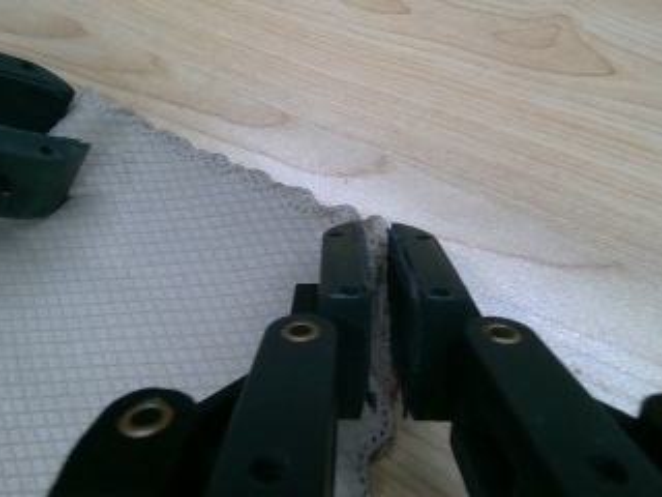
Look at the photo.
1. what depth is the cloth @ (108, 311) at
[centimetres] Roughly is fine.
10 centimeters
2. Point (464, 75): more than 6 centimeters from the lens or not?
Yes
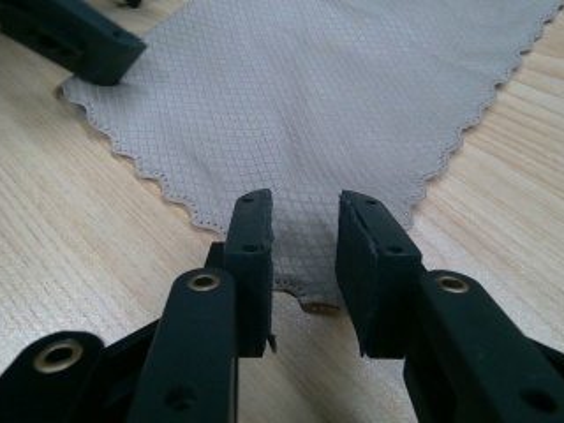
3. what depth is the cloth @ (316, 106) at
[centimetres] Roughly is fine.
14 centimeters
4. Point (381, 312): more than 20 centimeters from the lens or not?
No
